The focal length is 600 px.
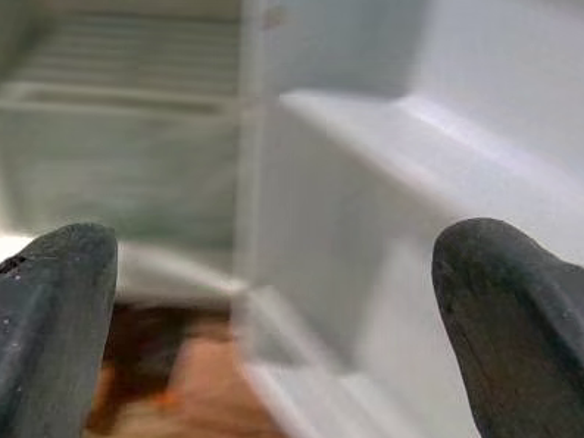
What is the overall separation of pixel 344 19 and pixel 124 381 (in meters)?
0.705

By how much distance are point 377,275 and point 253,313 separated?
0.146 metres

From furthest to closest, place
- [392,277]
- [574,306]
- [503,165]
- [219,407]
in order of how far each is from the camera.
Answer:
1. [219,407]
2. [392,277]
3. [503,165]
4. [574,306]

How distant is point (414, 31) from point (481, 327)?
362 mm

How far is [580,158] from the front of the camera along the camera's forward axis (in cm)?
36.0

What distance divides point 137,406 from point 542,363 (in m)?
0.914

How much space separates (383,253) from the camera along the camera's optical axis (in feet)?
1.634

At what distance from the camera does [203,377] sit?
76.8cm

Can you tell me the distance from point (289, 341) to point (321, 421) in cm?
8.5

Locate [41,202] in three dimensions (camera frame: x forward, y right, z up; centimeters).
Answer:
(80.5, -35.4, 2.4)

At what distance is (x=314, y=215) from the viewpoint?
51.3 cm

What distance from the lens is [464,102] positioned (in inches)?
16.10

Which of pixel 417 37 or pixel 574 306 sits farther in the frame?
pixel 417 37

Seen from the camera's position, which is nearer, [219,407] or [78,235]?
[78,235]

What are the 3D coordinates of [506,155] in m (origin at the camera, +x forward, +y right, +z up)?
(0.391, 0.135, 0.041)

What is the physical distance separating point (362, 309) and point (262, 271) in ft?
0.325

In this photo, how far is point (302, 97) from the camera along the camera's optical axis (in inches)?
17.56

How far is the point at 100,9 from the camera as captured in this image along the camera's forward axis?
2.863ft

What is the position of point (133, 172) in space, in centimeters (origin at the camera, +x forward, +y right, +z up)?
(79.6, -21.9, 6.4)

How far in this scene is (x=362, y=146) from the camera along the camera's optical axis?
0.409 meters

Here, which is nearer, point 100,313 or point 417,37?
point 100,313

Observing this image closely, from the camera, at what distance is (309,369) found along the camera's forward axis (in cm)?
57.8

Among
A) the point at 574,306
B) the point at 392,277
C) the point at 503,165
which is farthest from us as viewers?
the point at 392,277
